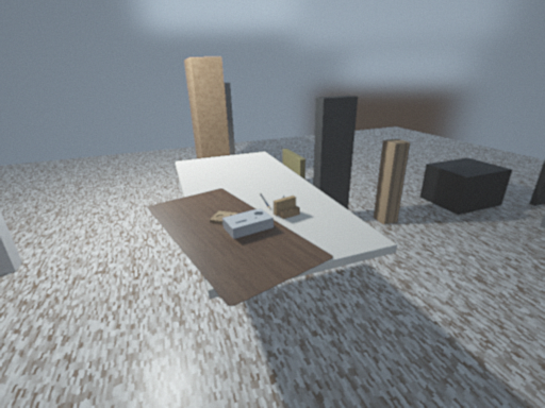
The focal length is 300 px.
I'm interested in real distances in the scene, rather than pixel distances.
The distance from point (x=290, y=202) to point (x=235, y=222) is 22 cm.
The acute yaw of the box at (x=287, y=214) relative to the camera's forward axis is 62 deg.
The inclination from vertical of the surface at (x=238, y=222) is 85 deg.
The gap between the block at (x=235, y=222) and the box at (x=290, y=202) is 5 cm.
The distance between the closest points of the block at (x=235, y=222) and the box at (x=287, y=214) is 5 cm.
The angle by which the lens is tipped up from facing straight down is 66 deg.
